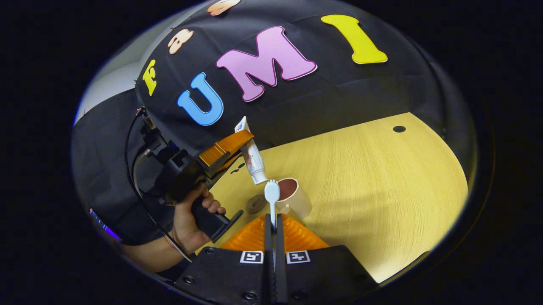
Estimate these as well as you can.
Given point [358, 242] and point [292, 205], the farther one from the lens is point [292, 205].
Given point [243, 92] and point [250, 63], the farther one from the lens is point [243, 92].
Given point [370, 231] and point [367, 94], the farther one from the lens is point [367, 94].
Point [180, 135] sits 88 cm from the camera.
Measured in 3D, the distance from point [250, 63] to point [370, 231] is 69 cm.
Measured point to point, point [367, 94] and point [180, 135] are 118 cm apart.
